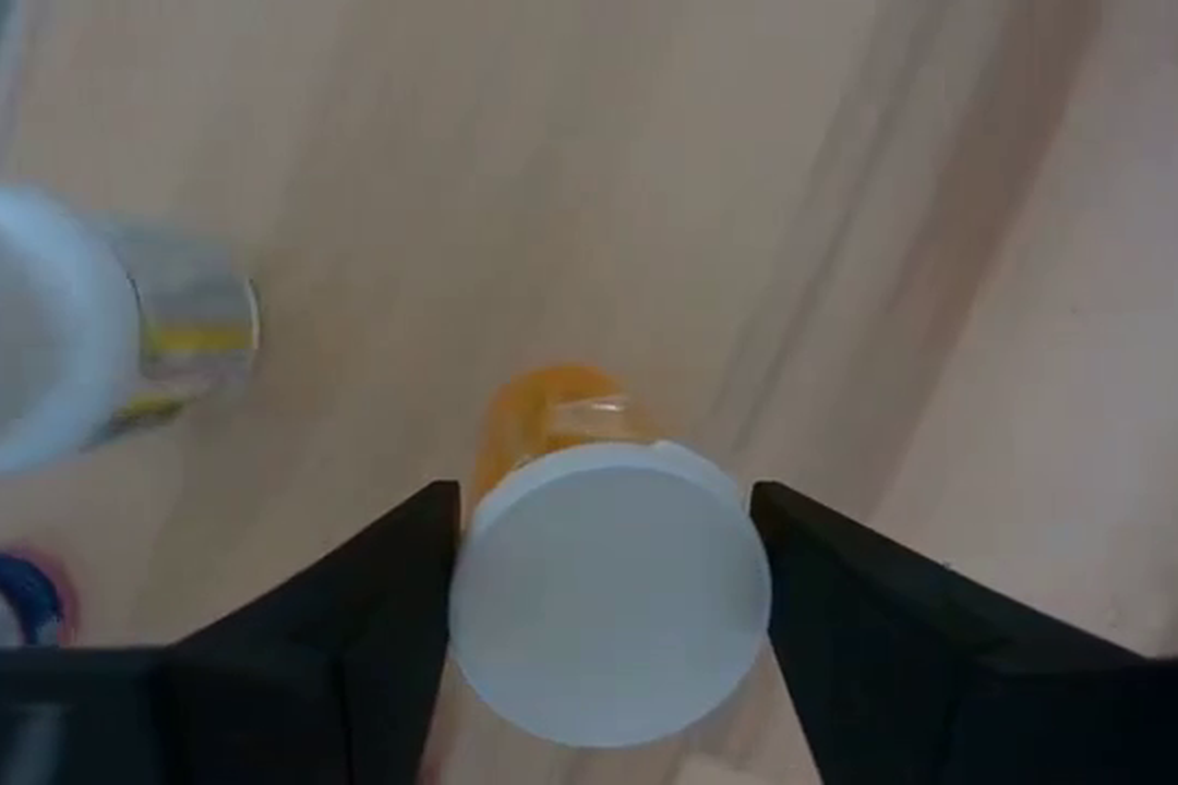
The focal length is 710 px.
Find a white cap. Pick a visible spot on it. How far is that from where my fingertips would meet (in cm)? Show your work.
Where the fingertips would meet: pixel (615, 523), depth ≈ 11.0 cm
White cap: pixel (607, 589), depth ≈ 9.2 cm
Forward = object depth - fingertip depth = 9.2 - 11.0 = -1.8 cm
Right of the fingertips ≈ -0.3 cm
Down from the fingertips ≈ 0.6 cm
Straight-line distance = sqrt(forward^2 + right^2 + down^2) = sqrt((-1.8)^2 + (-0.3)^2 + 0.6^2) = 1.9 cm
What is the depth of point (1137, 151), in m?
0.220
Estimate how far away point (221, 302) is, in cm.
16.2
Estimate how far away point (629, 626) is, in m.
0.093
